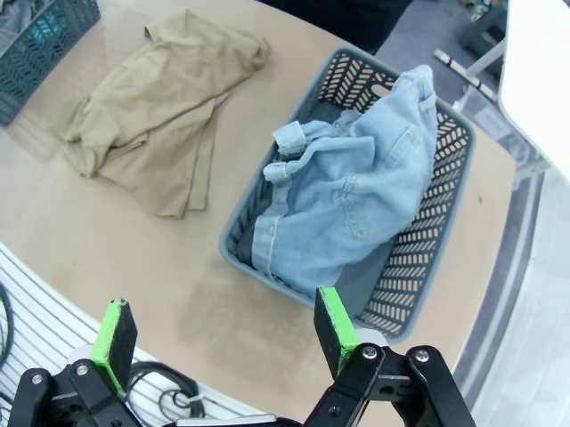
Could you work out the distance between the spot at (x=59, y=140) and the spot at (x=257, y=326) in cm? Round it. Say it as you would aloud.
forty-two centimetres

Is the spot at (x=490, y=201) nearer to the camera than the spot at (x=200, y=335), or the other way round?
the spot at (x=200, y=335)

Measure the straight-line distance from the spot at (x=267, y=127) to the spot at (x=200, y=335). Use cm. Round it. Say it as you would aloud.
thirty-one centimetres

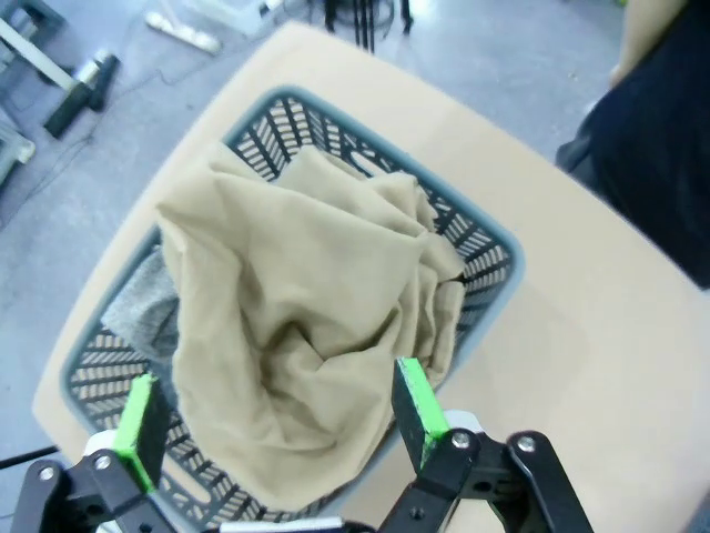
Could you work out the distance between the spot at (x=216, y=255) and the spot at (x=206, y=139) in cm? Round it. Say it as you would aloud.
twenty-seven centimetres

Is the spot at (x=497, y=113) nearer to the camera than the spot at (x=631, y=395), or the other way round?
the spot at (x=631, y=395)

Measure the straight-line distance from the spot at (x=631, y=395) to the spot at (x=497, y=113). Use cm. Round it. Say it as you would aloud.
one hundred twenty-two centimetres

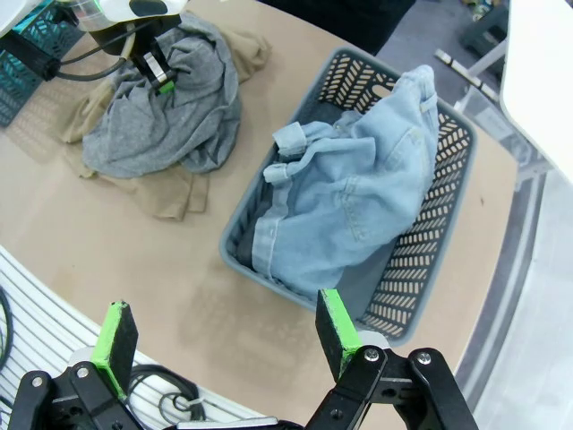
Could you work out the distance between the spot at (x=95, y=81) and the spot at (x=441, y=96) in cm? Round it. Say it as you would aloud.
one hundred seventy-two centimetres

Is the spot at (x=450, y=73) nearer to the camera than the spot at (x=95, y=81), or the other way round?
the spot at (x=95, y=81)

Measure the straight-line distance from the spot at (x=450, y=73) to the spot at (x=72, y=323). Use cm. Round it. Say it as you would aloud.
two hundred eleven centimetres

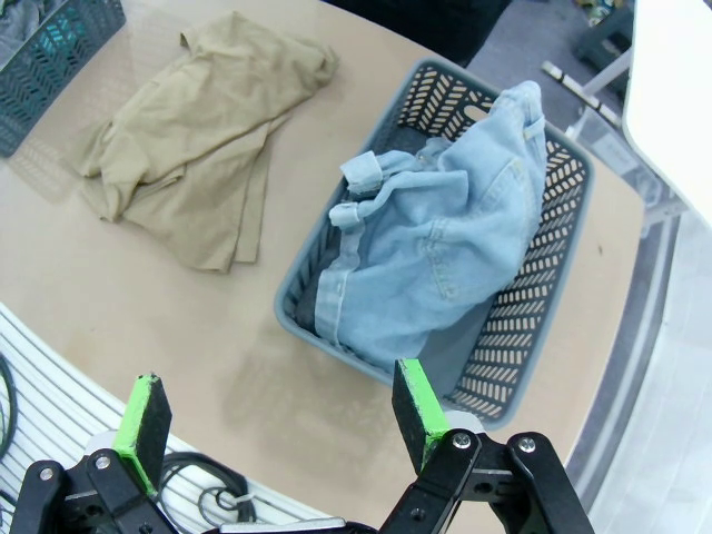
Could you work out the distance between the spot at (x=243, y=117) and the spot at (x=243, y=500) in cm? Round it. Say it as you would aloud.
fifty-one centimetres

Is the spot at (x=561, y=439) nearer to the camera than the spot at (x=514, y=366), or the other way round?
the spot at (x=514, y=366)

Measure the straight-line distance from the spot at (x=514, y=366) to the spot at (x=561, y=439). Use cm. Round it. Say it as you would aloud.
twenty-one centimetres

